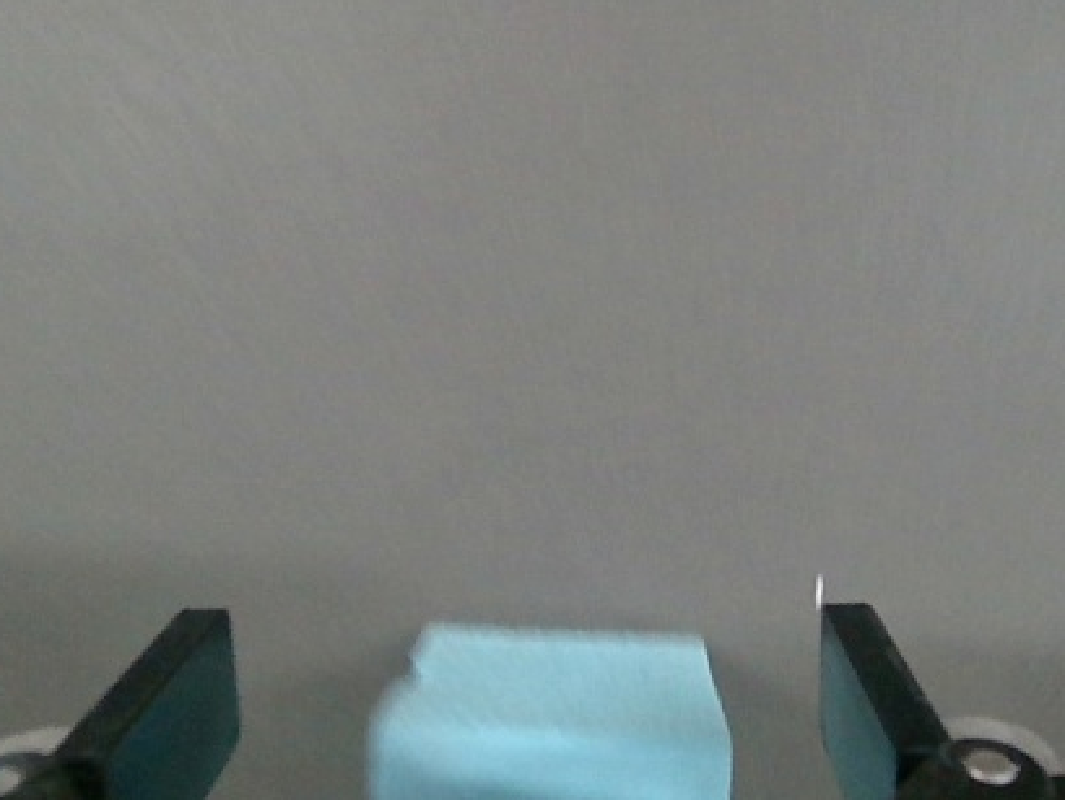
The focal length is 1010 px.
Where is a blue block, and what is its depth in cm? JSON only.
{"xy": [549, 762], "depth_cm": 18.6}
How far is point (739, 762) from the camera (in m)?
0.211
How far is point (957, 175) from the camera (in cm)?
22.1
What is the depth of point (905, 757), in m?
0.113
